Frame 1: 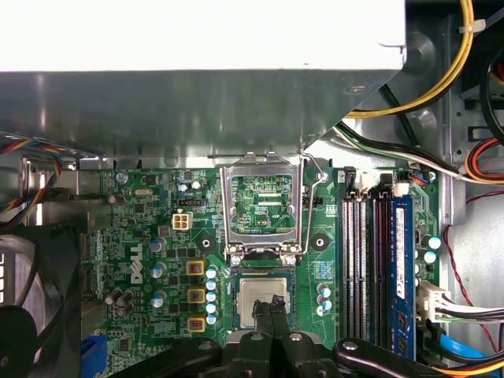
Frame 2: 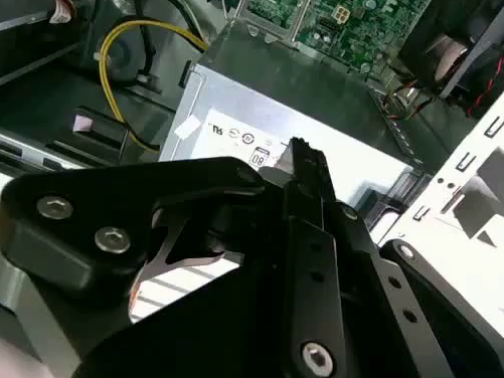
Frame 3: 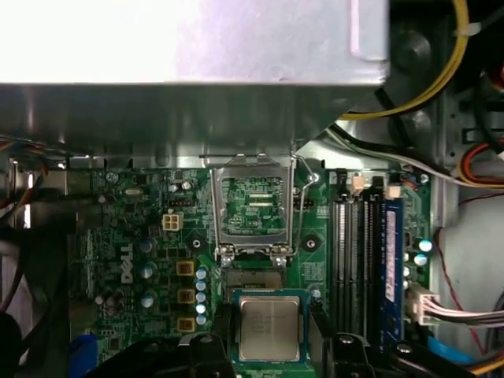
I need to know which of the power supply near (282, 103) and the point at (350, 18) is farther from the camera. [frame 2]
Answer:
The point at (350, 18) is the farther one.
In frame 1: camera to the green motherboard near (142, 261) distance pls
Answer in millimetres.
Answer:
Maybe 208 mm.
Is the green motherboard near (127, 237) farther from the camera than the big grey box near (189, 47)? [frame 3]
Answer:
yes
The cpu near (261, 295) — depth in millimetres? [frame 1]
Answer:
Somewhere near 202 mm.
